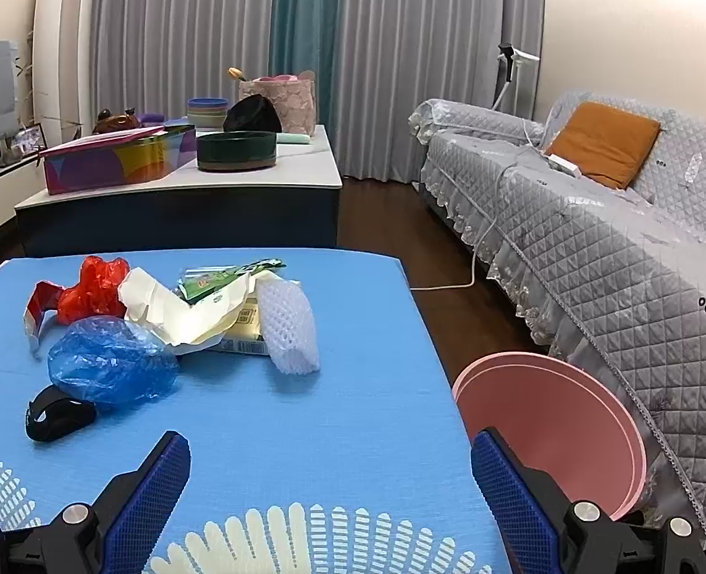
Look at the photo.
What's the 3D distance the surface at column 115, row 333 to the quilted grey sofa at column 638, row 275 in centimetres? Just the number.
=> 75.1
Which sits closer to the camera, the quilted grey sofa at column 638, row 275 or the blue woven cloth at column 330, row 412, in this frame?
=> blue woven cloth
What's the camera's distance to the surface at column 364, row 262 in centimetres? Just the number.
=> 54.8
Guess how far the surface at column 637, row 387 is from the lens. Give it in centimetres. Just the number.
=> 50.3
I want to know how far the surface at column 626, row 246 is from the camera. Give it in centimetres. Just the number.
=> 57.0
